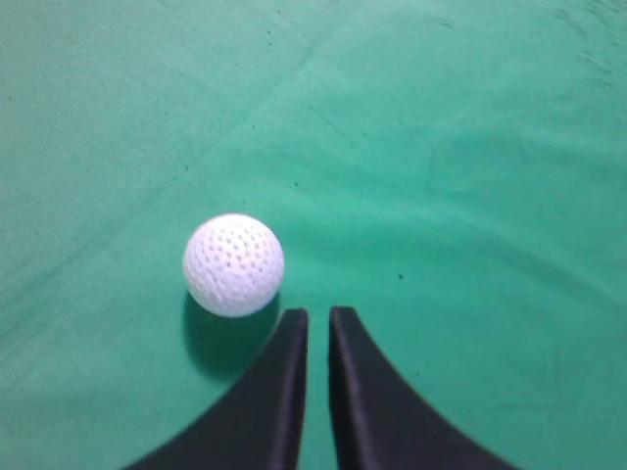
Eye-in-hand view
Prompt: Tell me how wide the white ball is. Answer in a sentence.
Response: The span of the white ball from edge to edge is 0.037 meters.

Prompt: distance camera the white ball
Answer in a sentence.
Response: From the lens, the white ball is about 0.172 meters away.

